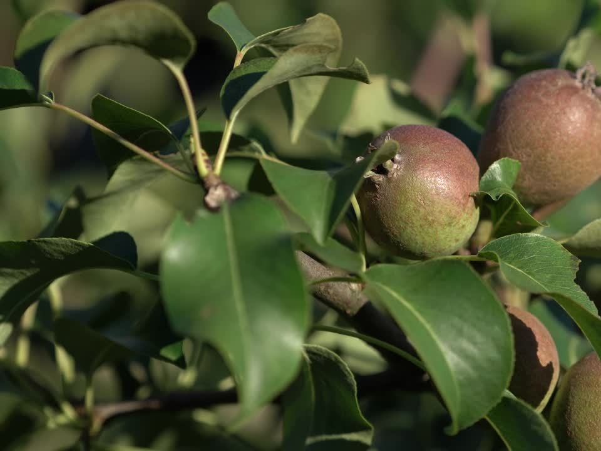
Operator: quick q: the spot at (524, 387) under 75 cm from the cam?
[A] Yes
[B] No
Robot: [A]
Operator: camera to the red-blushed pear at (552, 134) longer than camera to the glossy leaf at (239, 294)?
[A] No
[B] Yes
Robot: [B]
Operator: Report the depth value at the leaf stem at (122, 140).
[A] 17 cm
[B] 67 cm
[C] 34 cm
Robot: [C]
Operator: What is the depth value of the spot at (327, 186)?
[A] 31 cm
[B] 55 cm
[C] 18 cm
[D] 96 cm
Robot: [A]
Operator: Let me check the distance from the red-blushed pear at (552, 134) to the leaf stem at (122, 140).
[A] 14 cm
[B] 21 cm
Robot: [A]
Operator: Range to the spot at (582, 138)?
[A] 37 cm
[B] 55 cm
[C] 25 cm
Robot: [A]
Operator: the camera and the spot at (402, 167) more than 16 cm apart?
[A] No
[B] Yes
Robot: [B]
